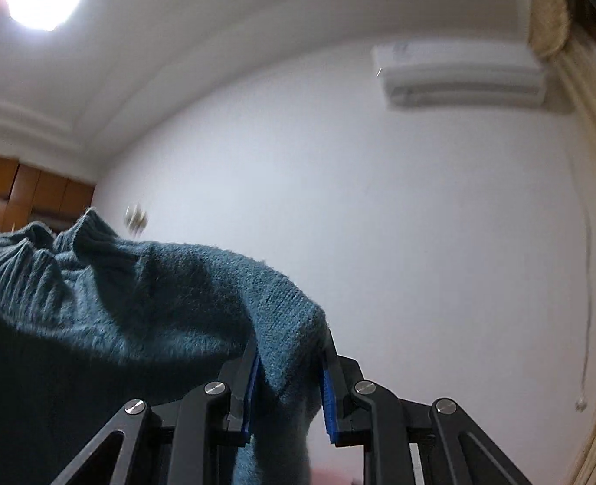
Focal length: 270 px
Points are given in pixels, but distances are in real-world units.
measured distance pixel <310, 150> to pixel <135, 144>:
220.0 cm
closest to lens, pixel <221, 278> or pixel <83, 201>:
Pixel <221, 278>
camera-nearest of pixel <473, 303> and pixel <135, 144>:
Pixel <473, 303>
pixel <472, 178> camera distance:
81.6 cm
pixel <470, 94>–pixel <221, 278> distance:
117.2 cm
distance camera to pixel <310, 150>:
118.1 cm
